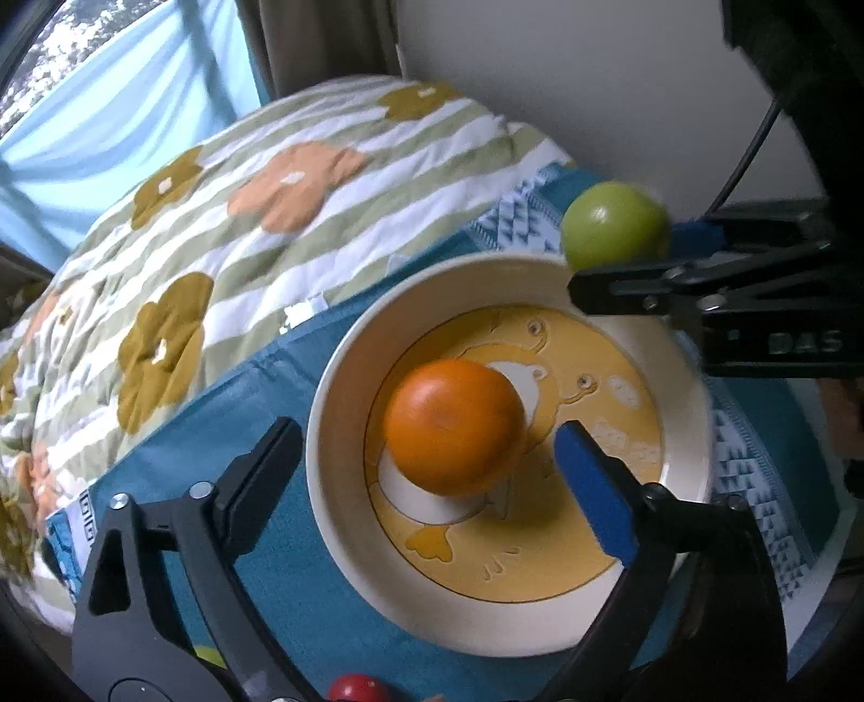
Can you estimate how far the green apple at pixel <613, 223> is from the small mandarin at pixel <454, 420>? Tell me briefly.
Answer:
They're about 0.095 m apart.
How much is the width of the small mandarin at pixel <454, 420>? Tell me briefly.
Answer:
I'd put it at 0.056 m.
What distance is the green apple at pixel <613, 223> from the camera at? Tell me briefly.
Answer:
0.107 m.
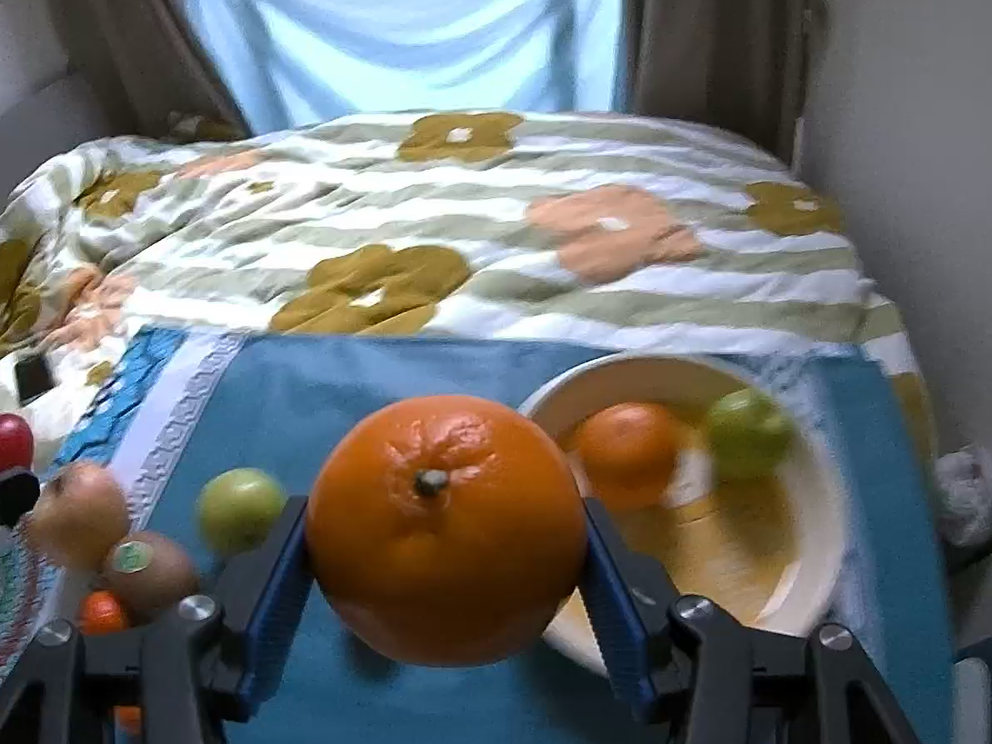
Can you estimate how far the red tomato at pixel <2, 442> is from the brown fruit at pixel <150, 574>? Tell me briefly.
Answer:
They're about 0.128 m apart.
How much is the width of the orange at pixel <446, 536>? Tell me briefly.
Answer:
I'd put it at 0.055 m.
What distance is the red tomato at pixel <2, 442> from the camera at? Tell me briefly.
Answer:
0.135 m.
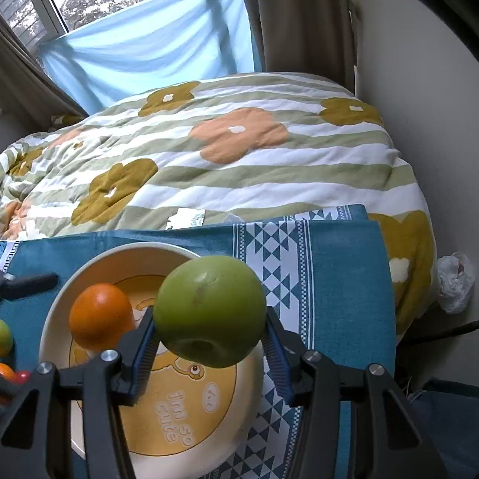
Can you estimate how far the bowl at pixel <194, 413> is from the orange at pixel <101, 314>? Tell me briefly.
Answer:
They're about 0.101 m apart.
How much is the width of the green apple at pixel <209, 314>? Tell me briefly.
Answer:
I'd put it at 0.049 m.
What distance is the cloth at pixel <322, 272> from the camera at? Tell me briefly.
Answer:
0.170 m.
